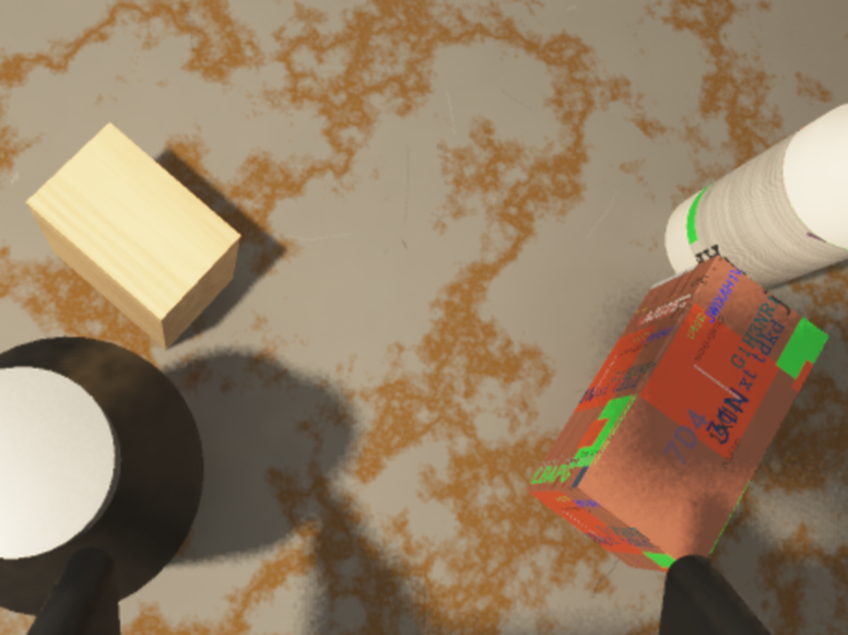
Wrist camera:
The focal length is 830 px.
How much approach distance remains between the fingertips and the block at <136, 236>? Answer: 13.1cm.
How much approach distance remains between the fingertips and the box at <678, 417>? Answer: 14.0cm.
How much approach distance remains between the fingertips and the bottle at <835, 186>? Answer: 13.8cm.
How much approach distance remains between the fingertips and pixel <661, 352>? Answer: 14.9cm.
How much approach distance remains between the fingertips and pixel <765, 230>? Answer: 16.5cm.
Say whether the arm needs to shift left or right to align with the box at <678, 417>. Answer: Right.
